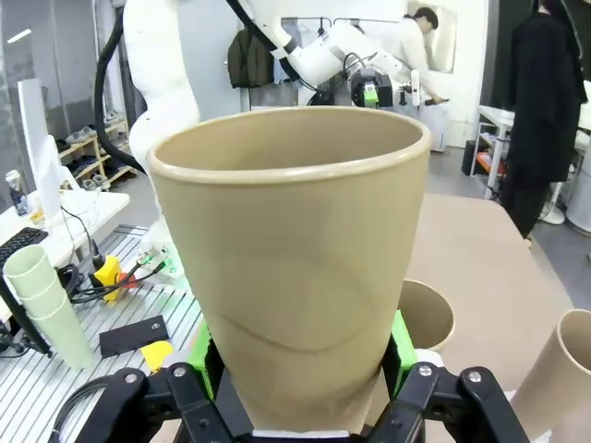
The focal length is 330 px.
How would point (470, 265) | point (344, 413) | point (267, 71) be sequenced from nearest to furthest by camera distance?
1. point (344, 413)
2. point (470, 265)
3. point (267, 71)

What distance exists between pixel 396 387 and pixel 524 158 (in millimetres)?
2146

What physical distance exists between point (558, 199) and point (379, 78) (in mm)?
3138

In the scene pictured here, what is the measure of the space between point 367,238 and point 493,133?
3.503m

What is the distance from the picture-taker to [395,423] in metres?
0.078

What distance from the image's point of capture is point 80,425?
0.420 metres

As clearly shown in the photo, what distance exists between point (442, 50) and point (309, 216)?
13.468 feet

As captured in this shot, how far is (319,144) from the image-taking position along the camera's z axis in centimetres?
12.7

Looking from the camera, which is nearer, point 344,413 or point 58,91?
point 344,413

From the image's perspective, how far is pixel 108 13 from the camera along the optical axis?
2948mm

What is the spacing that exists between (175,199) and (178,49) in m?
0.630

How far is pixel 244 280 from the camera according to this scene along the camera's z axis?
75 millimetres

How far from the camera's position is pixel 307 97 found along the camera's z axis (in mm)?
3796

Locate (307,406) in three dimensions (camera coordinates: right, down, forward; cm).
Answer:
(0.4, 6.3, 10.8)

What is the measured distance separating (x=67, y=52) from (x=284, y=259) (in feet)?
11.655

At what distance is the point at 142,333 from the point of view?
0.594 m

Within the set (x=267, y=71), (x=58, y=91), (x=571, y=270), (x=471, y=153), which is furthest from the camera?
(x=267, y=71)

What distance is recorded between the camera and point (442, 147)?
12.246 ft

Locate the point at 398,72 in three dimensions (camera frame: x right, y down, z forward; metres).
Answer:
(0.226, -0.348, 0.659)

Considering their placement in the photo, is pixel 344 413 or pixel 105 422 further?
pixel 344 413

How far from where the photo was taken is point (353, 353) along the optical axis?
0.096 metres

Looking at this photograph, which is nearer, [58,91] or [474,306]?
[474,306]

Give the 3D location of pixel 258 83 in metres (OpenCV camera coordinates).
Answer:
(-0.417, -1.606, 3.414)
